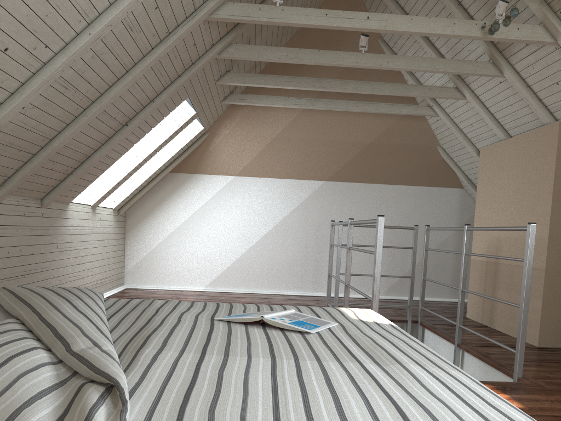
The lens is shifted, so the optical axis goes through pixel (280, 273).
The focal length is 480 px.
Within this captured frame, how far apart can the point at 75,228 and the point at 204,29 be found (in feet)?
6.16

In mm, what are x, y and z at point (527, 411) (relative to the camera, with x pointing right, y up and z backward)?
(1061, -593, -2067)

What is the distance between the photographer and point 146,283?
5.39 meters

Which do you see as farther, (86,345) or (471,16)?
(471,16)

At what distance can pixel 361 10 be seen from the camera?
13.9 feet

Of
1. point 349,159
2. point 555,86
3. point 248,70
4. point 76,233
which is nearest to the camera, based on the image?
point 555,86

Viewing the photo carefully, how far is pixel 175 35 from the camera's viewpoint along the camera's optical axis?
2.59 meters

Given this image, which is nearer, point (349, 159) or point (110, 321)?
point (110, 321)

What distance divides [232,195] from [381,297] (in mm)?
2044

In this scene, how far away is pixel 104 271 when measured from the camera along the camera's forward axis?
183 inches

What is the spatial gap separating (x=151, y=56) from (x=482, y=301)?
10.6 ft

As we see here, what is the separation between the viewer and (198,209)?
17.5 feet

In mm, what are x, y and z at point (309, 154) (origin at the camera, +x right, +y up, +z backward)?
(314, 1273, -5164)

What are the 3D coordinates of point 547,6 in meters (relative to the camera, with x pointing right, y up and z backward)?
(1.48, 1.48, -2.68)

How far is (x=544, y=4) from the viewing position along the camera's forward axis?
2.68m

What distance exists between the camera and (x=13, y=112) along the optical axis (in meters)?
2.05

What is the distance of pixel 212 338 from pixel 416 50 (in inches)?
152

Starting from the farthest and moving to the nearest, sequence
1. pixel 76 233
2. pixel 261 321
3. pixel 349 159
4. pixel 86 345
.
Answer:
1. pixel 349 159
2. pixel 76 233
3. pixel 261 321
4. pixel 86 345

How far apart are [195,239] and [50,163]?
257cm

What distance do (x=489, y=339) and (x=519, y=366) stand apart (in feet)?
1.15

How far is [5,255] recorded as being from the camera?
2.78 meters

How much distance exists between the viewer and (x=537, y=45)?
297 centimetres

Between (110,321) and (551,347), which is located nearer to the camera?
(110,321)
